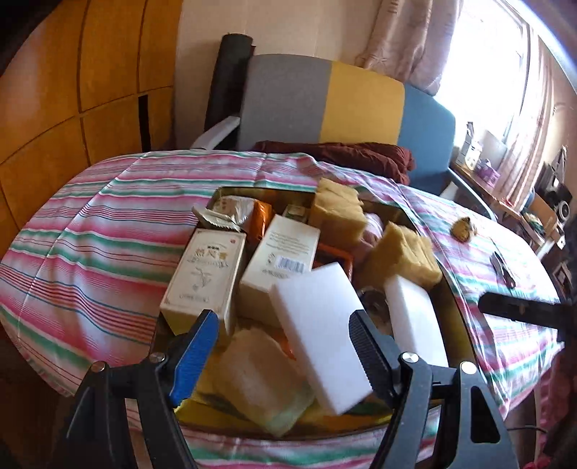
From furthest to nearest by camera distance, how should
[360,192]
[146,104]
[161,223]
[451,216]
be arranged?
1. [146,104]
2. [451,216]
3. [360,192]
4. [161,223]

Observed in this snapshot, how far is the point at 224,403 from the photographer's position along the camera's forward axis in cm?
14.3

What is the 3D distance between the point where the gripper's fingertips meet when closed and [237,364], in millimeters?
51

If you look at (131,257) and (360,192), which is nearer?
(131,257)

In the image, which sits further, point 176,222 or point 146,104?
point 146,104

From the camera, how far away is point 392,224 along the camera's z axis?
0.221 meters

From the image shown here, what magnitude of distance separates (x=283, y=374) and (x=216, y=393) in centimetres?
6.4

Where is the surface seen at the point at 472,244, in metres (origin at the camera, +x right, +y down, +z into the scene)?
(0.442, -0.017, 0.378)

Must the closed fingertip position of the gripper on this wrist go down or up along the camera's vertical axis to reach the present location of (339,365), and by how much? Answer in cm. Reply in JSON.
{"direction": "down", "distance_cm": 3.7}

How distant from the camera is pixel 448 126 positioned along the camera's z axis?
806 mm

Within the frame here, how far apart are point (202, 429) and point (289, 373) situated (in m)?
0.090

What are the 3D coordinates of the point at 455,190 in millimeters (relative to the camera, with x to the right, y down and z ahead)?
(1291, -461, 1257)

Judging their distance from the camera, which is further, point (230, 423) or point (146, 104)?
point (146, 104)

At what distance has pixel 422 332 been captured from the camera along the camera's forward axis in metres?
0.156

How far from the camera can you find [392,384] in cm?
6.2

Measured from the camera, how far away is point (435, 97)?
77.4cm

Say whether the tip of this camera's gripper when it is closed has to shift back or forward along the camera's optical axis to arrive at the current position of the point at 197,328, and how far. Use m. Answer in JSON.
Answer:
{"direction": "back", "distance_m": 0.037}

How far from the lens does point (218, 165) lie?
43.4 cm

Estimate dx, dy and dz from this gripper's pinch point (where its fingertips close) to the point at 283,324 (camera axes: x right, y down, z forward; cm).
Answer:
(0.0, 1.3, 1.0)

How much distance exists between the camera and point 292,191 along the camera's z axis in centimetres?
28.8

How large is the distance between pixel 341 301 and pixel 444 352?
0.118m

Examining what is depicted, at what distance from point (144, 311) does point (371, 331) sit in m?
0.212

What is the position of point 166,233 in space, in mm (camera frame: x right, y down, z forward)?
(-163, -25, 276)

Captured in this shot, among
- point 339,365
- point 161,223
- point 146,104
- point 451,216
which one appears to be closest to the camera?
point 339,365

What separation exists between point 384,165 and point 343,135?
368mm

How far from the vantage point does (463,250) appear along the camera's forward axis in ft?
1.141

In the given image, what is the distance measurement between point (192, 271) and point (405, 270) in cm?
19.1
